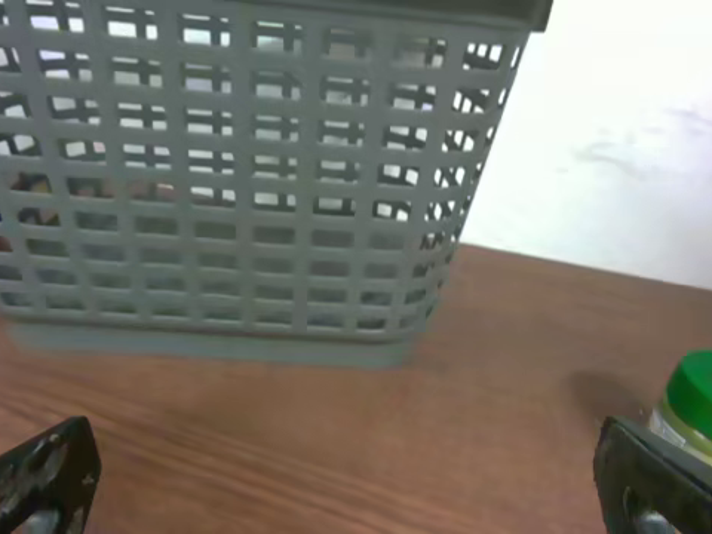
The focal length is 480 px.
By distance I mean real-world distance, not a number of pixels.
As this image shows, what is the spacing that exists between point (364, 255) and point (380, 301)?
45 millimetres

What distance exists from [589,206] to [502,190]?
0.102m

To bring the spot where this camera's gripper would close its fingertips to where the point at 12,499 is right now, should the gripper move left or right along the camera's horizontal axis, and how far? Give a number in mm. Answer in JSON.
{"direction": "left", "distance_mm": 48}

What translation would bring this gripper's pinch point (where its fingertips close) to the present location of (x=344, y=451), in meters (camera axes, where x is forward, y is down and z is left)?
(0.216, 0.085, 0.006)

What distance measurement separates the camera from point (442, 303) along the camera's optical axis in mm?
486

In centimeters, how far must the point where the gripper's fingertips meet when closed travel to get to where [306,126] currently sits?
20.2

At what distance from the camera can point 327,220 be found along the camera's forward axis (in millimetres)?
297

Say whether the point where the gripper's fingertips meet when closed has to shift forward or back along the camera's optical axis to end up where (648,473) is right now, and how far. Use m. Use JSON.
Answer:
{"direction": "back", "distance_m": 0.019}

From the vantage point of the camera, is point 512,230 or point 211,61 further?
point 512,230

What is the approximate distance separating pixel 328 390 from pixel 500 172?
35.4 cm

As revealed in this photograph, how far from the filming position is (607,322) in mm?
483

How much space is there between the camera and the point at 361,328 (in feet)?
1.183

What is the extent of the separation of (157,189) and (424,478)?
24.2cm

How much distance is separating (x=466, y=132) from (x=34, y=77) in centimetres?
23.3

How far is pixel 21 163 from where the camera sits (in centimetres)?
27.3

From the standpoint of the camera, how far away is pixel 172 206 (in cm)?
28.9

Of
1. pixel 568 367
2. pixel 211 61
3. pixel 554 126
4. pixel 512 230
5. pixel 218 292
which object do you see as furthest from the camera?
pixel 512 230

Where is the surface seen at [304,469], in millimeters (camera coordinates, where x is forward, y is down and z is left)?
(297, 125, 32)

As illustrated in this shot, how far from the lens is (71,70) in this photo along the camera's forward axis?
24.3 cm

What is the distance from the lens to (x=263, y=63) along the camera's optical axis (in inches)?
9.46

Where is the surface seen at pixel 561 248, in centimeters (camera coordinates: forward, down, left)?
(59.8, -2.3, -25.5)

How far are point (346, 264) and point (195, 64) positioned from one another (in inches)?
5.92

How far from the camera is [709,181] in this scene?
1.719ft

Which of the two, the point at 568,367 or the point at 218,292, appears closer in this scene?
the point at 218,292

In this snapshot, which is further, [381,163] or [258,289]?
[258,289]

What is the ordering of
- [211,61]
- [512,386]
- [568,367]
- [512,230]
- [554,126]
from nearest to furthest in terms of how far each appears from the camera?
[211,61]
[512,386]
[568,367]
[554,126]
[512,230]

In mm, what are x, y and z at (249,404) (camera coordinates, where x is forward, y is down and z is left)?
(340, 97, 75)
